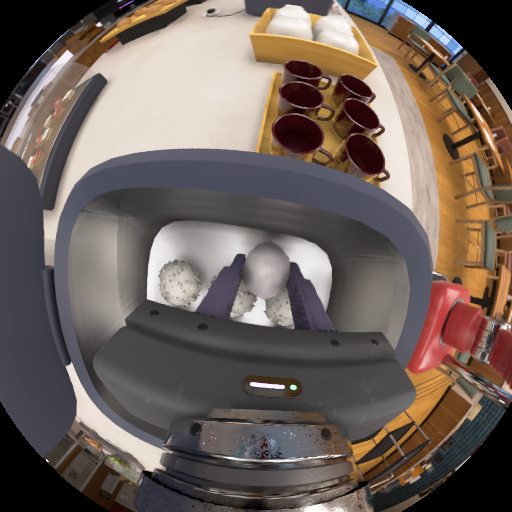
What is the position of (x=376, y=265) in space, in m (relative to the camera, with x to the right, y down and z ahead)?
(0.108, 0.009, 0.134)

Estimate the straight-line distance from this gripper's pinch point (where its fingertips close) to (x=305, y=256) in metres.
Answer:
0.079

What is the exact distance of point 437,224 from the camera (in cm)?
108.7

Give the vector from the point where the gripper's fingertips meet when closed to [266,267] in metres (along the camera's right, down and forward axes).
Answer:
(-0.002, -0.002, -0.040)

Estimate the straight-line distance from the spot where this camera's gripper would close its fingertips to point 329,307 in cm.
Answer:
12.1

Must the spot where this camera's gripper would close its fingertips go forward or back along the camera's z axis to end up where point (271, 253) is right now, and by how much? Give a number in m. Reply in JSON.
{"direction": "back", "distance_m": 0.035}

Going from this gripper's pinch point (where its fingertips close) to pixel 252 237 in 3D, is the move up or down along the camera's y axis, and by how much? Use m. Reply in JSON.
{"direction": "up", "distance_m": 0.040}

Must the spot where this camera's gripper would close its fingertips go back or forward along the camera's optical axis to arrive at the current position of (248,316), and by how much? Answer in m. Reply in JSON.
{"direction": "forward", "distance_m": 0.054}

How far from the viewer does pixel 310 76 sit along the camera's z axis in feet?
0.725

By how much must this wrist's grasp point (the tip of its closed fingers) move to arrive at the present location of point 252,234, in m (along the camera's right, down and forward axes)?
(-0.017, -0.044, 0.045)

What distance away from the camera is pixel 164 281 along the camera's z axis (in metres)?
0.225

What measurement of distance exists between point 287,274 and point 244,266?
0.146 feet

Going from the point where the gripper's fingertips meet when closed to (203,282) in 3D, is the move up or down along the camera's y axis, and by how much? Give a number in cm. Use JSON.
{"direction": "down", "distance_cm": 2.7}

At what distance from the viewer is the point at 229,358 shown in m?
0.055

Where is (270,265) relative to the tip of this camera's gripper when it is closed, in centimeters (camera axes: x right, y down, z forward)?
(0.2, -0.4, -4.0)

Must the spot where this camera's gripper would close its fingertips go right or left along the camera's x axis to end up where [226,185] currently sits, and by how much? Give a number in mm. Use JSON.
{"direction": "left", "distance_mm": 28}

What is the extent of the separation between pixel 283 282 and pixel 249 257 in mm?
42

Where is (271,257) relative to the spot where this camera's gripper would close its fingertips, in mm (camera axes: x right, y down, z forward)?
(3, -12, -38)

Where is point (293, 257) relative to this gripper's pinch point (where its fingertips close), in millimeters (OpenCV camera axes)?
(43, -11, 48)

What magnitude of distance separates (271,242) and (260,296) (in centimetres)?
5.7
